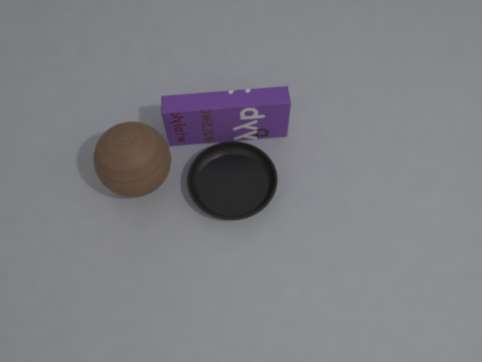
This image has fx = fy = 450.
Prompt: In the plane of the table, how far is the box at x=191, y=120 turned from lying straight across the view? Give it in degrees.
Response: ~5°

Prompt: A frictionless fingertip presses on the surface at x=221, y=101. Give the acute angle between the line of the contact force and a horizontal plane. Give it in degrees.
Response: ~90°

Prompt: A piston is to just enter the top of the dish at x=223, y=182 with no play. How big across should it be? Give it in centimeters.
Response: ~5.0 centimetres

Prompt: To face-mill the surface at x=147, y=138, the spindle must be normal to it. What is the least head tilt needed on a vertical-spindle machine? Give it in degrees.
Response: ~35°

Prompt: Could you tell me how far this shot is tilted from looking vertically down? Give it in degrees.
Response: ~31°

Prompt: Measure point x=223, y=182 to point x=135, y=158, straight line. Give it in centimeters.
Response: ~5.7 centimetres

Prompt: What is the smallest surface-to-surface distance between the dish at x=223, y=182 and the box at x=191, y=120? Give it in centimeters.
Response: ~0.6 centimetres

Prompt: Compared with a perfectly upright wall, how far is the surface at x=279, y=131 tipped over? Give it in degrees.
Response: ~0°

